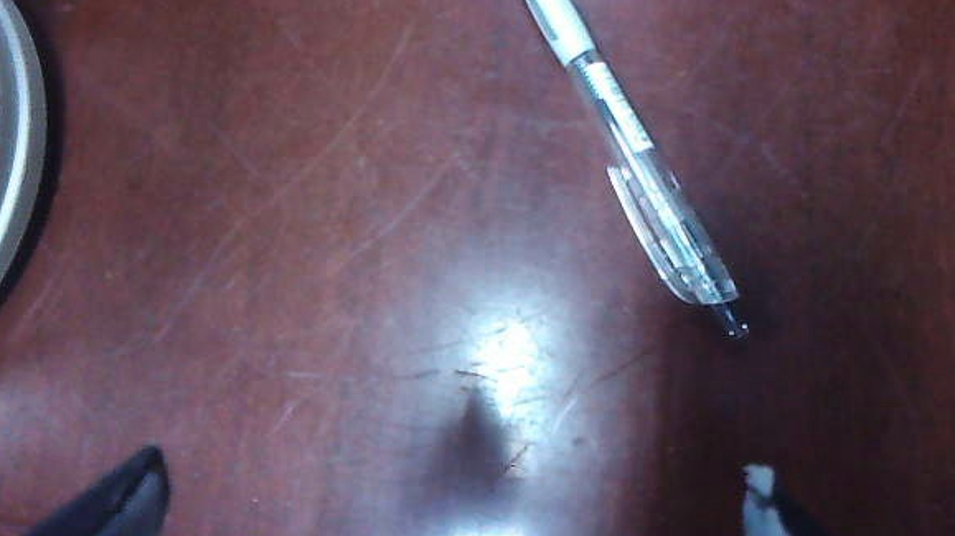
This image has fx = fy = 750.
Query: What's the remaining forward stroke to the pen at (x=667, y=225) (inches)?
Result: I'd say 4.2 inches.
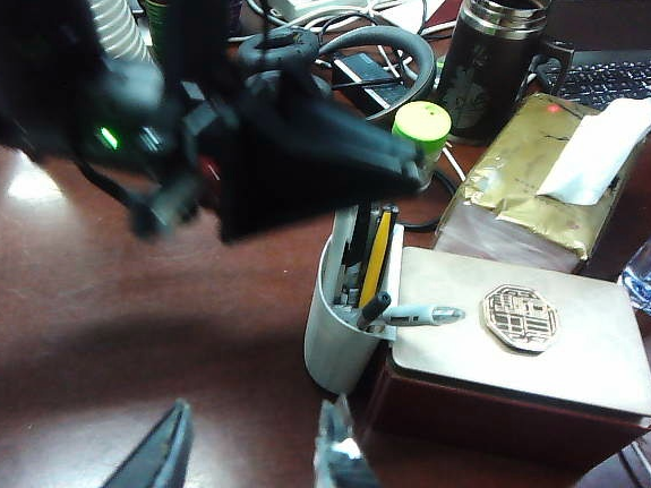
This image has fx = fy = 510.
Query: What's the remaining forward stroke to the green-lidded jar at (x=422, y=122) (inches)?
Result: I'd say 15.0 inches.
